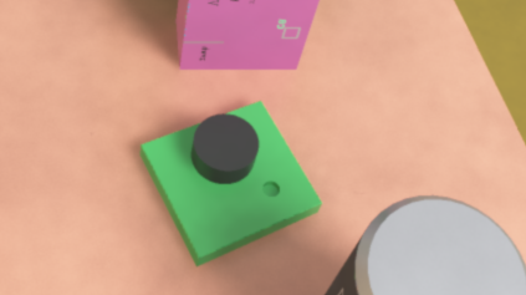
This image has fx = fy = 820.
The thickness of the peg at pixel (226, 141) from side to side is 3cm.
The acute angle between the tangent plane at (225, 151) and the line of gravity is 90 deg.
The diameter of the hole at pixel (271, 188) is 1cm.
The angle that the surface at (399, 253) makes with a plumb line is 90 deg.
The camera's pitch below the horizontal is 59 deg.
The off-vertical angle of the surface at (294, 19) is 0 deg.
